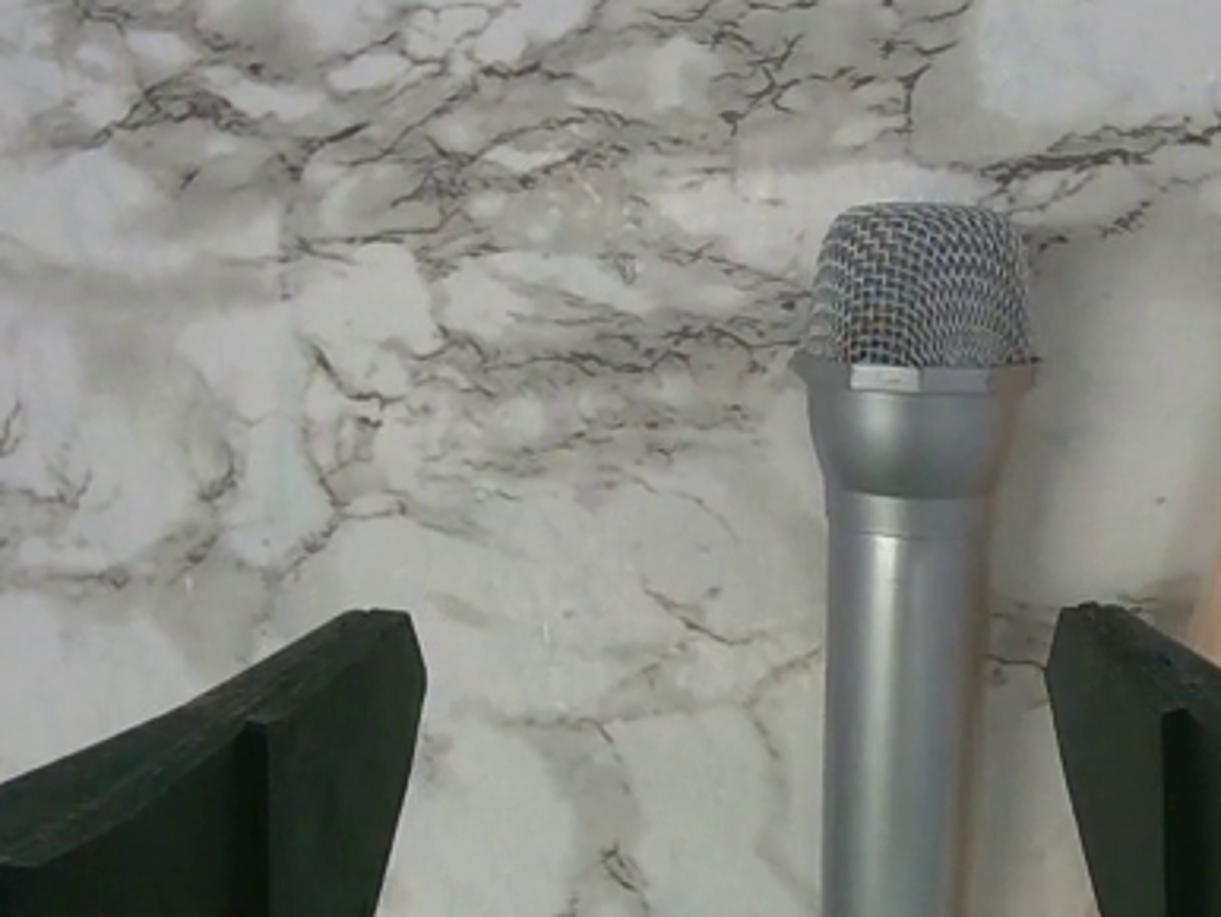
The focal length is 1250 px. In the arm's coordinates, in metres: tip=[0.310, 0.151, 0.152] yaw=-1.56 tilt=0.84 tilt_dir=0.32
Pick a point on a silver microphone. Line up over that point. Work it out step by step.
Silver microphone: at (918, 368)
Going straight down, the gripper lands at: (915, 533)
Offset right in the picture ≈ 0.003 m
Offset up in the picture ≈ 0.032 m
Picture right, in the arm's axes = (cos(yaw), sin(yaw)) = (cos(-1.56), sin(-1.56)) = (0.011, -1.000)
Picture up, in the arm's axes = (-sin(yaw), cos(yaw)) = (1.000, 0.011)
Move = offset right × picture right + offset up × picture up = 0.003 × (0.011, -1.000) + 0.032 × (1.000, 0.011) = (0.032, -0.003) m
New position = tip + move = (0.310, 0.151) + (0.032, -0.003) = (0.342, 0.148) m
Length of the move = √(0.032² + (-0.003)²) = 0.032 m
Lined up before moving (within 0.02 m)? 0.032 ≥ 0.02, so no
